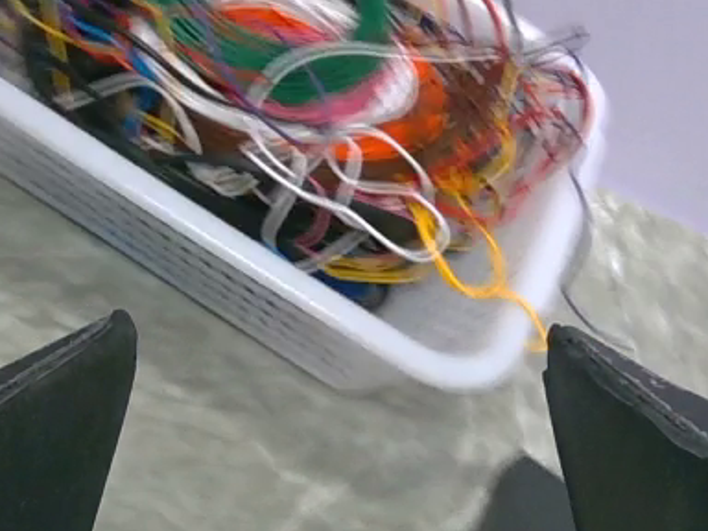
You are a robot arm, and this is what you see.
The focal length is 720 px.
(1) Report the depth value at pixel (507, 0). (in metres)
Solution: 0.443
(2) Is pixel (157, 131) more distant from the camera than 0.7 m? Answer yes or no.
Solution: no
(3) How much distance separates the camera from pixel (478, 353) (metres)?
Solution: 0.276
(4) How far are pixel (478, 353) and pixel (507, 0) from each other (metres)?
Solution: 0.263
(5) How far is pixel (696, 61) located from pixel (273, 111) (metres)?
Solution: 0.306
